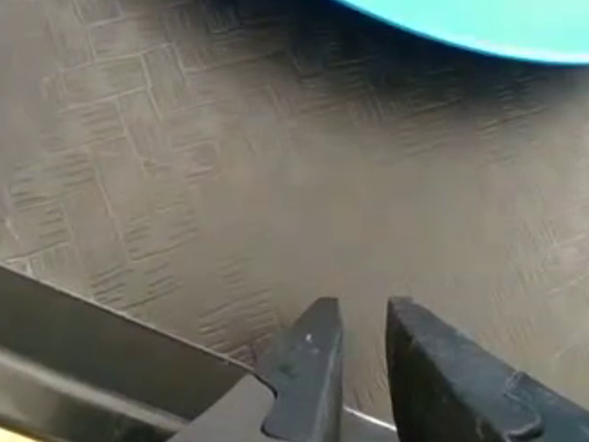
Need depth of the spot at pixel (573, 390) from the camera. Answer in cm. Tell me briefly.
Somewhere near 13.8 cm.
How far is the spot at pixel (424, 176) from where the picture was taken, in cm? Tell me briefly.
Looks like 14.0 cm.
Is the spot at pixel (459, 269) further back in the scene than the spot at pixel (171, 366)? True or false?
true
distance the spot at pixel (51, 8) and the spot at pixel (424, 176)
Answer in cm. Tell me briefly.
Somewhere around 9.0 cm.
